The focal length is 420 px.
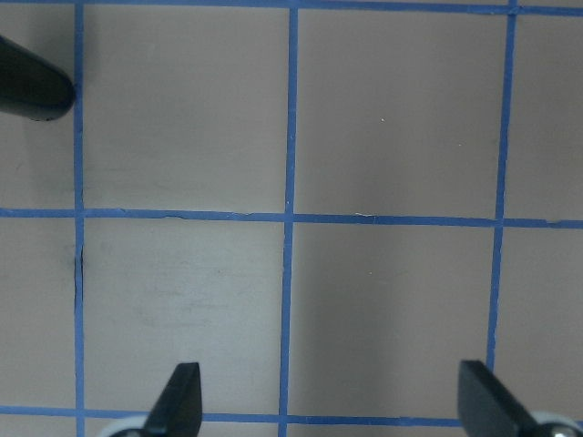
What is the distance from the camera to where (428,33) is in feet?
1.541

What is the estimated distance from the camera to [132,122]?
47.7 centimetres

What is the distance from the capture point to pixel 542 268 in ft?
1.594

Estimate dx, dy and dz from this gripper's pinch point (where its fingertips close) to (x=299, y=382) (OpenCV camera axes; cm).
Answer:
(-0.7, 13.6, 33.4)

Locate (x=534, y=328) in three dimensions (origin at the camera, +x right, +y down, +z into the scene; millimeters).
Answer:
(278, 129, 490)

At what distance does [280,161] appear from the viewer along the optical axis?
47.9 centimetres

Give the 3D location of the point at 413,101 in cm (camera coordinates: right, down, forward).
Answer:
(13.2, -13.1, 47.5)

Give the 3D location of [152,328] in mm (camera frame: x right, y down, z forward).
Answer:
(-167, 129, 491)

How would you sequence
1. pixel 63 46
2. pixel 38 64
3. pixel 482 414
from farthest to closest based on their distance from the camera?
1. pixel 63 46
2. pixel 38 64
3. pixel 482 414

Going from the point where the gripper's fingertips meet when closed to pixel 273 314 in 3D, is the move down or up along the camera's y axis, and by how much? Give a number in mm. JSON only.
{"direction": "down", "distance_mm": 54}

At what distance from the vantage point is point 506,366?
49.3cm

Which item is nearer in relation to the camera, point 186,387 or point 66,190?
point 186,387

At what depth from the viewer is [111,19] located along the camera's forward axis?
0.470 meters

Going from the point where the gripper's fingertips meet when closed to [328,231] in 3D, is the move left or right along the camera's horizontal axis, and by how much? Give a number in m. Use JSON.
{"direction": "right", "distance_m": 0.026}

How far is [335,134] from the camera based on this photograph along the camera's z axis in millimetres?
477

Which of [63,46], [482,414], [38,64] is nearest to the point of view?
[482,414]

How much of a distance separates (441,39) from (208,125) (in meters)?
0.278

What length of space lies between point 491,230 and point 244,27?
362 mm

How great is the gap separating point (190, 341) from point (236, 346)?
0.053 metres

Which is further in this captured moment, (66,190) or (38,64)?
(66,190)

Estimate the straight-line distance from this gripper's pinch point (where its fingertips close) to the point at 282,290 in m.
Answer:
0.330

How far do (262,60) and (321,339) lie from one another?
326 mm

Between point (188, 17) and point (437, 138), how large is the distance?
311 millimetres

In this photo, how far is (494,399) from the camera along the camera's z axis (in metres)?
0.119

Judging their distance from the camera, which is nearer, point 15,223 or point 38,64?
point 38,64

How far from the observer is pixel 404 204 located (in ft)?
1.580

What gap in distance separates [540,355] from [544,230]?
0.482 ft
